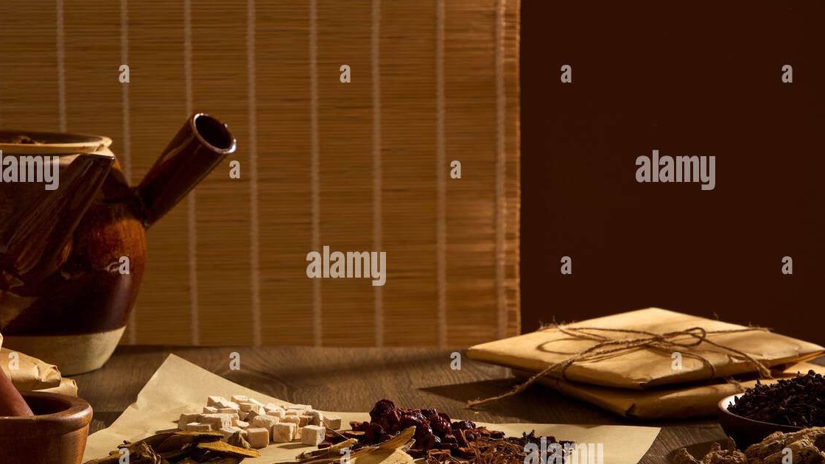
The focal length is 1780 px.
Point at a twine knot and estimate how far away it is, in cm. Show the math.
Location: (630, 346)
Edges: (466, 403), (767, 329)
Size in the image = sqrt((767 - 466)^2 + (403 - 329)^2) = 310 px
True size ≈ 24.5 cm
Distance from the camera = focal length * true size / size in the image = 1780 * 24.5 / 310 = 140.7 cm
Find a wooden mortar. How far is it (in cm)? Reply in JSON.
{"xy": [2, 429], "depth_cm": 104.9}
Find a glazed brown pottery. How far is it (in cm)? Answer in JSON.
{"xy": [46, 231], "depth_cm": 134.0}
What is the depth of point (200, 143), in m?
1.418
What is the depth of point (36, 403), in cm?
111.4
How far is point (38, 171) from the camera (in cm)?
137.1
